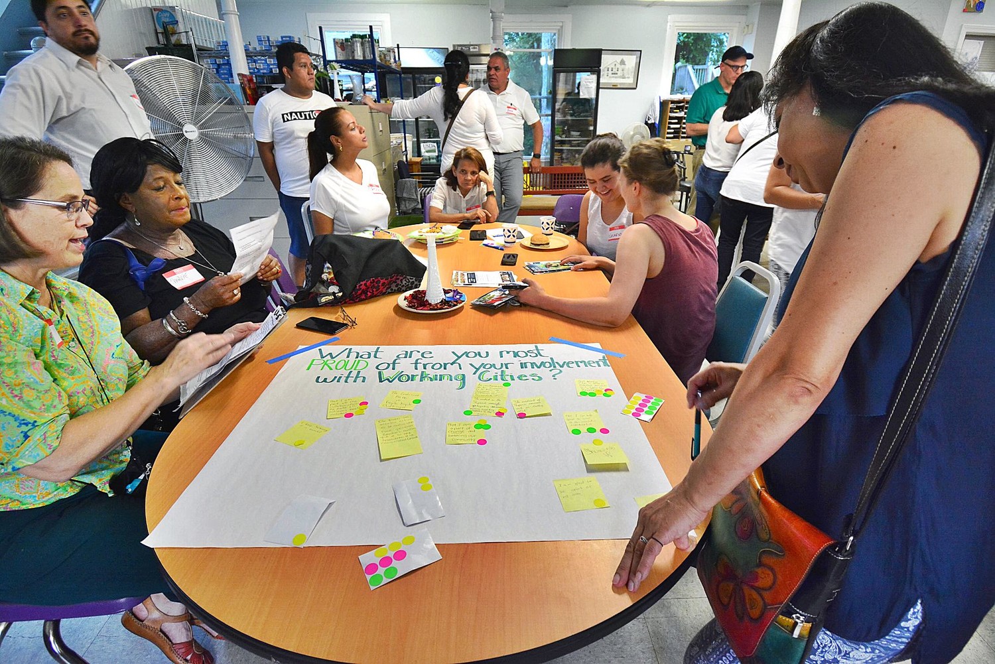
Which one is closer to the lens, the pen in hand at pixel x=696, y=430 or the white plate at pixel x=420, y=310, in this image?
The pen in hand.
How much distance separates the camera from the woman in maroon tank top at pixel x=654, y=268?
176.1 cm.
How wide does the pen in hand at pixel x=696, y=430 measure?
1.1 cm.
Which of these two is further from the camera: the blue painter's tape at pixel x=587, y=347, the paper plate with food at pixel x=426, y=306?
The paper plate with food.
